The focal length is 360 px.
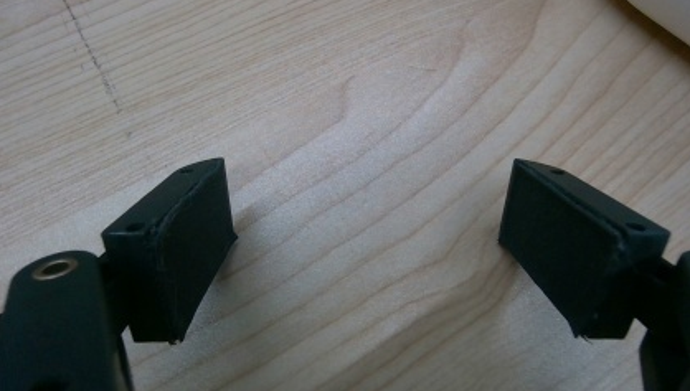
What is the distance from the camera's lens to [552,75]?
0.13 m

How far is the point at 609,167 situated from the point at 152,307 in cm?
13.4

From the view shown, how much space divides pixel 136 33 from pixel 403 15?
10.2cm

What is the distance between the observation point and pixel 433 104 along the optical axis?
4.83 inches

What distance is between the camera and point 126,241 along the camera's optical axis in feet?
0.21

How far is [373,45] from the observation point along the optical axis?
0.13m

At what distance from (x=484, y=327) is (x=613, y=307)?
1.35 inches

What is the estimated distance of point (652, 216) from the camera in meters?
0.11

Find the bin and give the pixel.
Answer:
(664, 10)

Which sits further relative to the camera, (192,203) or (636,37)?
(636,37)

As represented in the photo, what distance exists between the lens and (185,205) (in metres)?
0.07

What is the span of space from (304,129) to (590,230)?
0.08 metres

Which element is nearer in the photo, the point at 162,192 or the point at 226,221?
the point at 162,192

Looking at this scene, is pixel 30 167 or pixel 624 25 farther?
pixel 624 25

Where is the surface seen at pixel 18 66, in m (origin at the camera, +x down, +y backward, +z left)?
(-0.045, -0.125, 0.114)

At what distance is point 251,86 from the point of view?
0.12 m

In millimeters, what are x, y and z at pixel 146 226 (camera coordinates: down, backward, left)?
(6, -65, 36)

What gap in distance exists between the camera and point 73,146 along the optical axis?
11.4 centimetres
